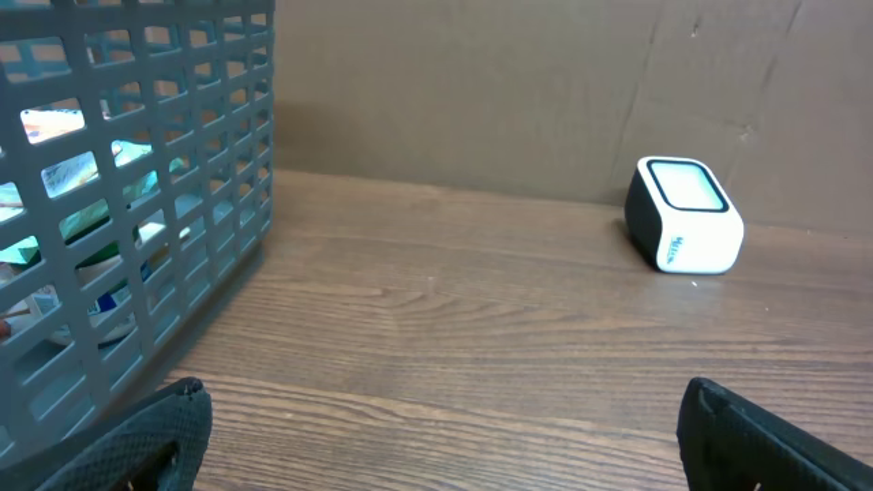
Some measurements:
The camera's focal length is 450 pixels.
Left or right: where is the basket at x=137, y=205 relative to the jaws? Left
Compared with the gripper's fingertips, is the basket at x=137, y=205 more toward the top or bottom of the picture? Top
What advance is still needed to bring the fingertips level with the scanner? Approximately 34.3 centimetres
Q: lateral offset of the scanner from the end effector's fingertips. Right by 24.8 centimetres
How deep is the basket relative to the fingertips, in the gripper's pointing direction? Approximately 14.0 centimetres
